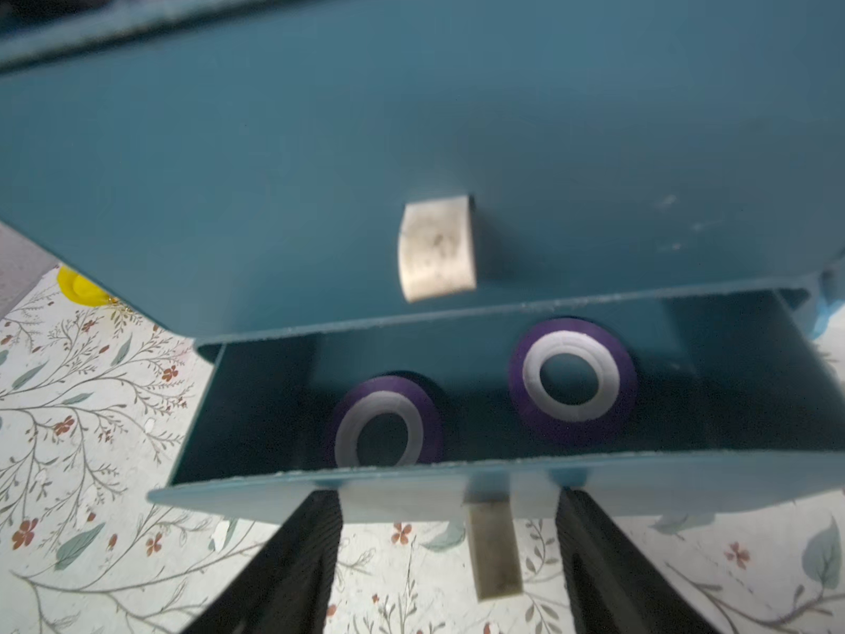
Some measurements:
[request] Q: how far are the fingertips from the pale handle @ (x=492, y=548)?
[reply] 20 millimeters.
